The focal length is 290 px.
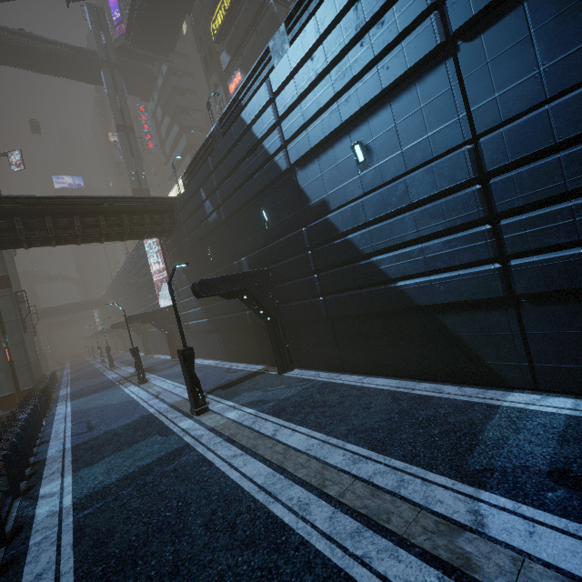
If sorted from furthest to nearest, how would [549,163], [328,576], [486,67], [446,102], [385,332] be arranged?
[385,332] > [446,102] > [486,67] > [549,163] > [328,576]

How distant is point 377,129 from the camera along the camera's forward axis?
27.8 feet

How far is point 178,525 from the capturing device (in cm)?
530

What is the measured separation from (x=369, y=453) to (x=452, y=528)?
2.17 m

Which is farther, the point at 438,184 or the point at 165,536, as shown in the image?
the point at 438,184

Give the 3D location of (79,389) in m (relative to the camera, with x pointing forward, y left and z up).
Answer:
(23.45, 17.04, -7.95)

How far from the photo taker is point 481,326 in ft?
24.2

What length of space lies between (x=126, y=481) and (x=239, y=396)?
4.88 m

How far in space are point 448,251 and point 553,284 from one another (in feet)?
7.11

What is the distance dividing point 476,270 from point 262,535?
23.0 ft

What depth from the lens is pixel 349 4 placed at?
27.0 feet

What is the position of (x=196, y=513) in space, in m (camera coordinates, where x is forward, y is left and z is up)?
(5.49, 1.78, -4.20)

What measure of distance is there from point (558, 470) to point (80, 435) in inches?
591

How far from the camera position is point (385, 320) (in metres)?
9.53

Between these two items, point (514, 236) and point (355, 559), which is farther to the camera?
point (514, 236)

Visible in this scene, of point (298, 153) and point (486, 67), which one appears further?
point (298, 153)

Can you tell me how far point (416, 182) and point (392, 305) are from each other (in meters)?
3.55

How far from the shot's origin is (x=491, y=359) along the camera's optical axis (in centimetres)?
733

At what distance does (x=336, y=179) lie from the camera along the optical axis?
32.7ft

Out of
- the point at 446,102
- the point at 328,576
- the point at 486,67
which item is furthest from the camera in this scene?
the point at 446,102

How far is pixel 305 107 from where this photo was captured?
33.2 feet

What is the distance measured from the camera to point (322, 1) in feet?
31.0

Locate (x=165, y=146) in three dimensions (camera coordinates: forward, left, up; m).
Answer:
(50.78, 21.82, 25.15)
